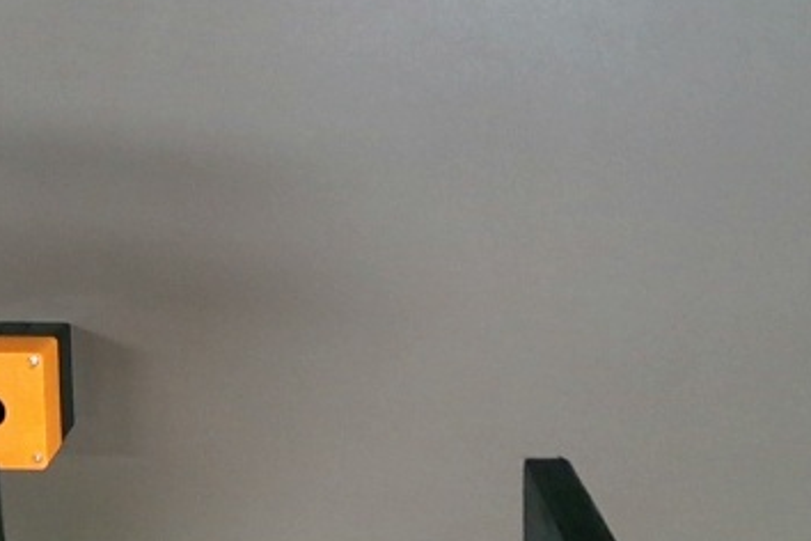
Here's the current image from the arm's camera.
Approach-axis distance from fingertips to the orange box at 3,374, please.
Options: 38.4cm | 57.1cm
38.4cm
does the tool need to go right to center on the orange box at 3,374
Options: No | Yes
No
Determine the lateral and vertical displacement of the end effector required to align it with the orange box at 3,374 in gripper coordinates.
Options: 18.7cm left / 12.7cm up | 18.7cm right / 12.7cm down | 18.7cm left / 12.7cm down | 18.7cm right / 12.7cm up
18.7cm left / 12.7cm down
